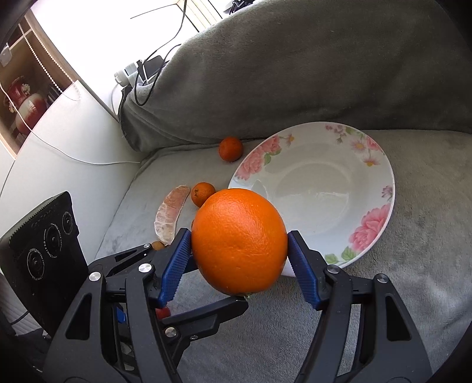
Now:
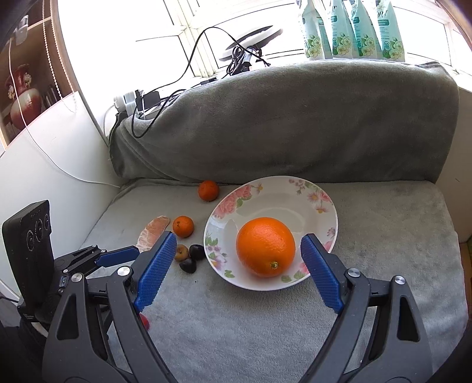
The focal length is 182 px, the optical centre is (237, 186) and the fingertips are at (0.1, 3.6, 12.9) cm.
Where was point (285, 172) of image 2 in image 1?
[319, 117]
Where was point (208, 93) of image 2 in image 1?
[208, 36]
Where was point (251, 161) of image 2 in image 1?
[276, 108]
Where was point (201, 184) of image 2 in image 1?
[222, 143]
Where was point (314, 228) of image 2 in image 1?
[364, 186]
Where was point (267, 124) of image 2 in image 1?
[288, 59]
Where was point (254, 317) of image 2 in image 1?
[288, 308]
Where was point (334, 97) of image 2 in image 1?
[364, 20]
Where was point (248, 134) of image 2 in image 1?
[267, 75]
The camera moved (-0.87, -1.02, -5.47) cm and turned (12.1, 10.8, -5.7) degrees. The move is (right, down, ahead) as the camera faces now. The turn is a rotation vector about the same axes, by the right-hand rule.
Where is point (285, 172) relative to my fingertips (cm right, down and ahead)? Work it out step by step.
Same point in image 1: (319, 117)
Lens distortion: too large to triangulate
Depth by eye ≈ 30.9 cm
Right of the camera ≈ 8.4 cm
Down from the camera ≈ -2.4 cm
From the fingertips = (right, down, depth) - fingertips = (8.4, -2.4, 30.9) - (0.1, 3.6, 12.9) = (8.3, -6.0, 18.0) cm
Is that point where the fingertips would close? no
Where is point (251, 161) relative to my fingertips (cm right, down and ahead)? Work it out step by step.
Same point in image 1: (276, 108)
Lens distortion: small
With the camera's turn undone = (276, 108) rotated by (-12.1, -10.8, 5.7) degrees = (245, 154)
Shift in y = 154 - 161 = -7 px, too small to triangulate
Depth by eye ≈ 31.4 cm
Right of the camera = (x - centre x) * depth / focal length = (251 - 237) * 31.4 / 182 = 2.4 cm
Down from the camera = (y - centre y) * depth / focal length = (161 - 186) * 31.4 / 182 = -4.3 cm
From the fingertips = (right, down, depth) - fingertips = (2.4, -4.3, 31.4) - (0.1, 3.6, 12.9) = (2.3, -7.9, 18.5) cm
Is that point where the fingertips would close? no
